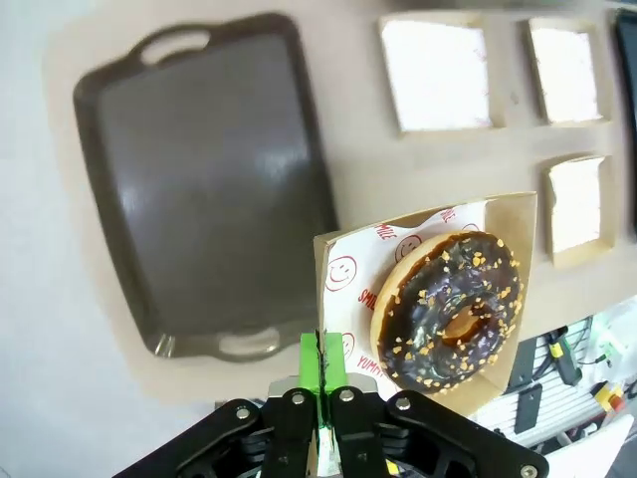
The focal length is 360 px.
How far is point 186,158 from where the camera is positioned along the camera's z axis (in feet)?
1.284

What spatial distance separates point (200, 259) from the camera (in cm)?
42.6

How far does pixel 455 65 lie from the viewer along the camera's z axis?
36.7cm

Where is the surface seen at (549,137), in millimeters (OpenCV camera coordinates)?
(306, -140, 393)

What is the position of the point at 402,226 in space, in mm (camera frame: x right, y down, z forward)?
(35, -7, 147)

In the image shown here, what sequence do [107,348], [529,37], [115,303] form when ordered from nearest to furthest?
[529,37], [115,303], [107,348]

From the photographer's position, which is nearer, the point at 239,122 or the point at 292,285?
the point at 239,122

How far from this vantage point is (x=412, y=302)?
0.145 m

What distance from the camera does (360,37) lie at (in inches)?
14.11

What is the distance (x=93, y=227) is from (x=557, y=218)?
2.072ft

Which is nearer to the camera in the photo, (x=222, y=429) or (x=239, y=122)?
(x=222, y=429)

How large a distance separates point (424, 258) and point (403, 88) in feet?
0.979

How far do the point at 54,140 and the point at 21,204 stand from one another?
121 millimetres

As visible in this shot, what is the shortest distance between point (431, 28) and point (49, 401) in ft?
3.039

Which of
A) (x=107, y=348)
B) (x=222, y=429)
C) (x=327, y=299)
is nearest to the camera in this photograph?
(x=222, y=429)

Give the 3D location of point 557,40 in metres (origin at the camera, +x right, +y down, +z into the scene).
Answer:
(0.321, -0.272, 0.350)

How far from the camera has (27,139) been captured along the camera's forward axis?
375 mm

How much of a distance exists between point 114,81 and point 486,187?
477 mm

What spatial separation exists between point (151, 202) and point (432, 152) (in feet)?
1.117

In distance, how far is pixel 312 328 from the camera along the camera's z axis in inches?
17.64

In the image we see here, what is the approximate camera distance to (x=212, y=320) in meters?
0.452

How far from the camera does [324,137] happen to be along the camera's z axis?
1.283 ft
